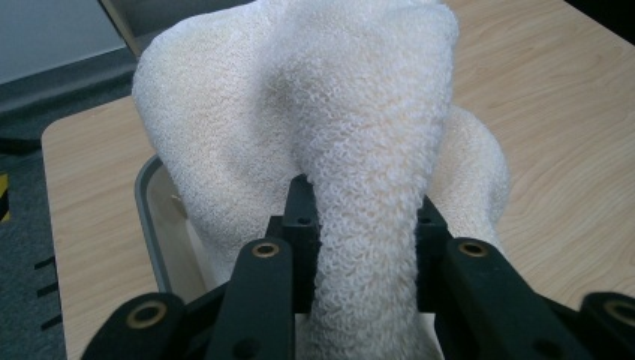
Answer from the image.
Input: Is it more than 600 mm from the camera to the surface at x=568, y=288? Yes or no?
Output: no
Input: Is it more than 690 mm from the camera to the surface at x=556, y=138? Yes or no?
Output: no
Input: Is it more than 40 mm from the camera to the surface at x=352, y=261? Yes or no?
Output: yes
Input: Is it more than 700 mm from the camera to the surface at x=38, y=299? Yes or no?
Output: yes
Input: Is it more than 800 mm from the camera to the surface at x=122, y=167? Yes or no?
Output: no
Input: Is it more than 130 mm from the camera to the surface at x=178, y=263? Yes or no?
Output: yes
